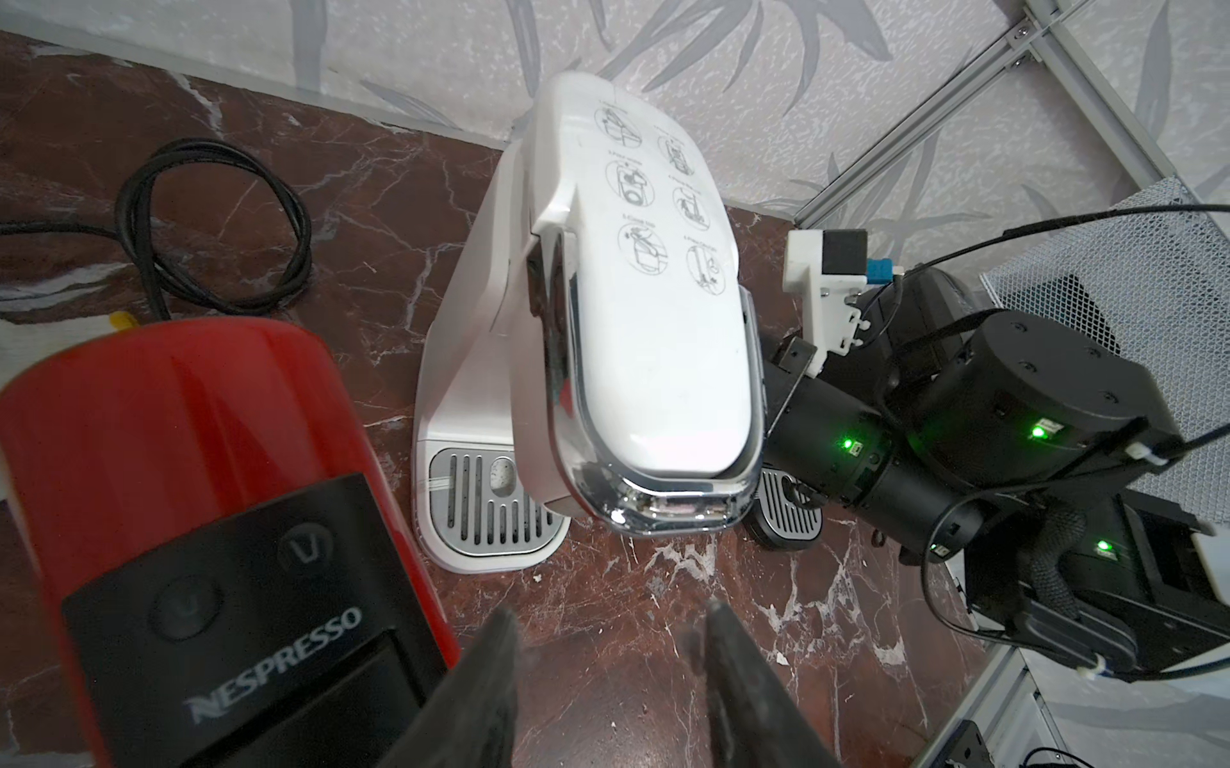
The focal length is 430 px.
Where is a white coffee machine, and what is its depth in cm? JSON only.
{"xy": [591, 401], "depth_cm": 14.1}
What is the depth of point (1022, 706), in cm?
60.1
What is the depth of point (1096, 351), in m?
0.19
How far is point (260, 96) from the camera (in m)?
0.36
